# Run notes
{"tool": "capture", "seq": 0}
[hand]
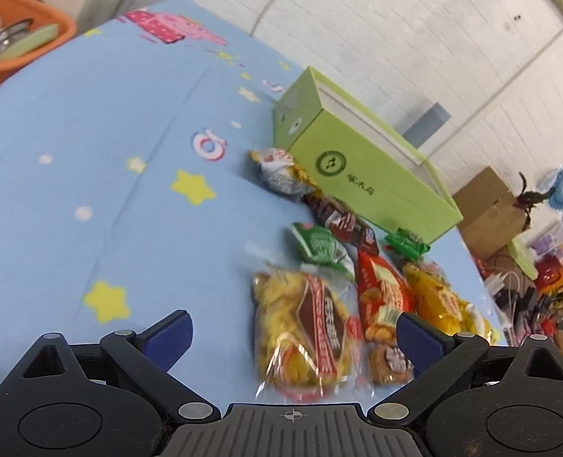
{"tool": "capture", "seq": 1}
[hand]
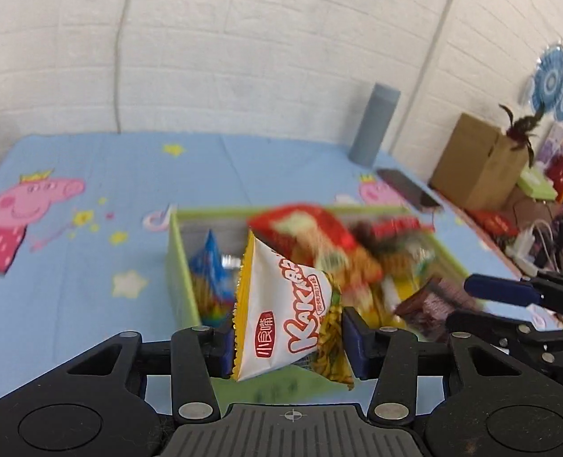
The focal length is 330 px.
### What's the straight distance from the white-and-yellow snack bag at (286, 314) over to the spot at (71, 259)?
306 mm

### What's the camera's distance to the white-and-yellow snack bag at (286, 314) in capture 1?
130 mm

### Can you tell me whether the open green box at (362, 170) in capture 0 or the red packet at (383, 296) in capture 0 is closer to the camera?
the red packet

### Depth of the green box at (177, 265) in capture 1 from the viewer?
257 mm

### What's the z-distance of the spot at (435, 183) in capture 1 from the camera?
971 mm

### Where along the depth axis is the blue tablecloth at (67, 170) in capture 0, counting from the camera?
204 mm

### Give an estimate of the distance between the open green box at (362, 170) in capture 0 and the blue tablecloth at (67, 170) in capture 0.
317 mm

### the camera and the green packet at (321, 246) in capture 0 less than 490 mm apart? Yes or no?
yes

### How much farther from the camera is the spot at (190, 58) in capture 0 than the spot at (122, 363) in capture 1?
368 mm

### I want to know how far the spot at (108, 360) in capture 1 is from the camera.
80 mm

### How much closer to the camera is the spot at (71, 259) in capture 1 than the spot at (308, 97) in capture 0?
63 mm

